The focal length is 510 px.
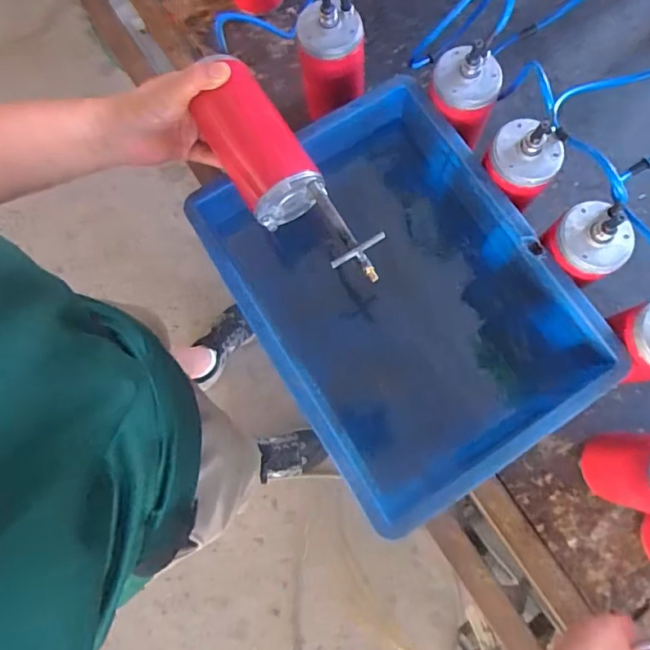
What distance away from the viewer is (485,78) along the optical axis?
1.692 feet

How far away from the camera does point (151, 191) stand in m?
1.503

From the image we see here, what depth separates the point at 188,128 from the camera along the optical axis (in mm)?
546

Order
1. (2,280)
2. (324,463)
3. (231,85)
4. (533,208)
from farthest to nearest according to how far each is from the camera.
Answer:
(324,463)
(533,208)
(231,85)
(2,280)

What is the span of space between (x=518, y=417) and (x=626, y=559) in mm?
225

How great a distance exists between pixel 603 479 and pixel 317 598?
971 millimetres

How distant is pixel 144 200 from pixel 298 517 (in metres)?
0.967

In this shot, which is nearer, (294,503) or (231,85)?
(231,85)

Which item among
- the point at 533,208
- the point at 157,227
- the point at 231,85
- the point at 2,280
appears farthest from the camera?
the point at 157,227

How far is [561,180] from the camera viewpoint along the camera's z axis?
0.672 metres

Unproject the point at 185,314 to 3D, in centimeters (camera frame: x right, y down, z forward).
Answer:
(-37.9, -3.5, 145.6)

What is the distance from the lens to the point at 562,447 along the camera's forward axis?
0.616 metres

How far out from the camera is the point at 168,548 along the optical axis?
541 mm

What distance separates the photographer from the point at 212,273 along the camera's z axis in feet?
4.782

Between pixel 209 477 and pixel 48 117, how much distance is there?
1.351 feet

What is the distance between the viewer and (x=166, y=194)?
150.5cm

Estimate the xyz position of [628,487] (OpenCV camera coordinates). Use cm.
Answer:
(30.6, 16.2, 51.6)

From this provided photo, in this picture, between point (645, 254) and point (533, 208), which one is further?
point (533, 208)

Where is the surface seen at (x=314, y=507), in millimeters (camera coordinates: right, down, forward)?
(-21, 454, 1370)

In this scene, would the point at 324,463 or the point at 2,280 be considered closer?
the point at 2,280

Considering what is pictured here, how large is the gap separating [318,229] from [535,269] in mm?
283

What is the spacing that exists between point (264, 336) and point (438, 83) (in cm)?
32.3

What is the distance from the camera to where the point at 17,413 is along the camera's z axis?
0.282 metres
